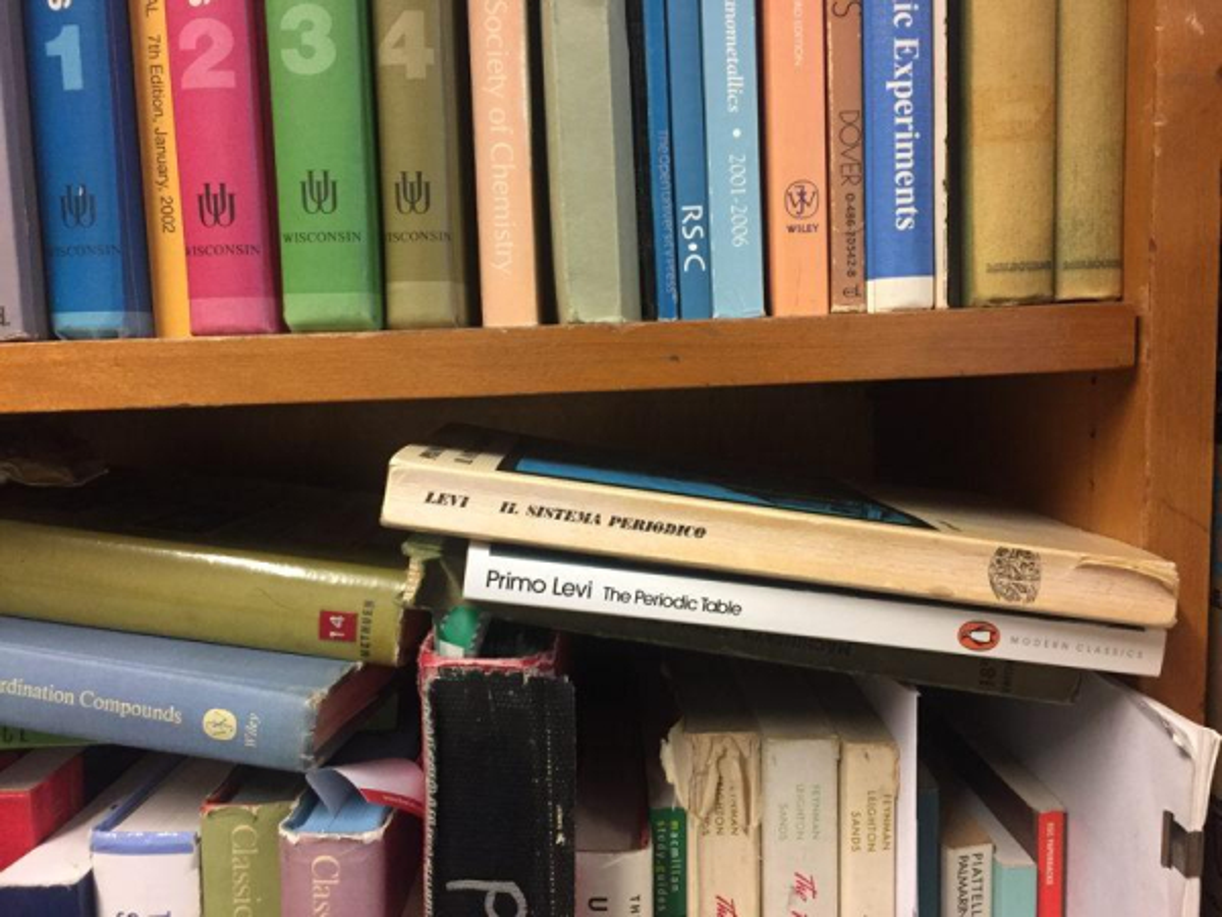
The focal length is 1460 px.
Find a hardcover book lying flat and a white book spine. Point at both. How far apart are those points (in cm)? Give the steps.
Hardcover book lying flat: at (768, 526), depth ~ 40.3 cm
White book spine: at (807, 610), depth ~ 40.7 cm
Difference in the image plane ~ 2.6 cm
Depth difference = 40.7 - 40.3 = 0.4 cm
Straight-line distance = sqrt(difference in the image plane**2 + depth difference**2) = sqrt(2.6**2 + 0.4**2) = 2.6 cm
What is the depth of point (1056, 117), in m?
0.421
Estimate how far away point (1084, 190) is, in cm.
42.2
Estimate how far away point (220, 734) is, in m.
0.424
